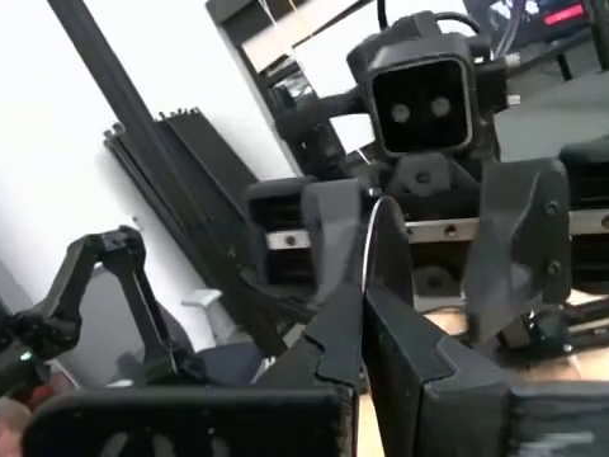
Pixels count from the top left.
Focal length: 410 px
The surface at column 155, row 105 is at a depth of 3.15m.
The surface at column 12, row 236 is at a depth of 2.67m.
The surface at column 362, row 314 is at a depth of 0.09m.
